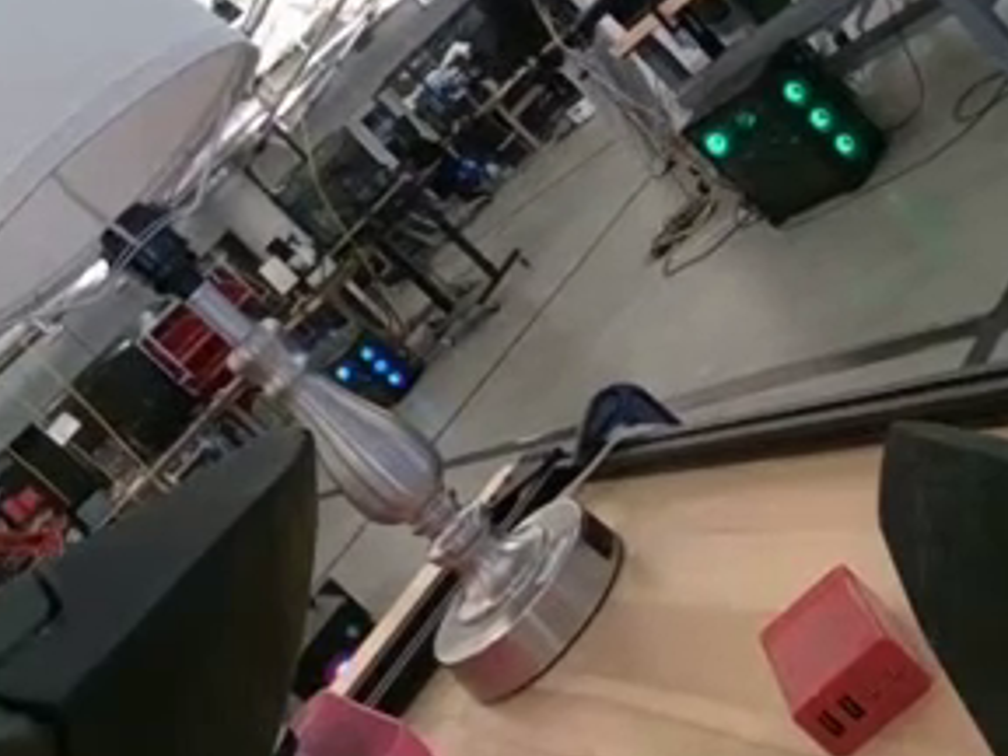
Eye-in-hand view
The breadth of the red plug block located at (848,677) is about 4.5 cm.
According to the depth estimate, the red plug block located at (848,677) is 39.3 cm from the camera.
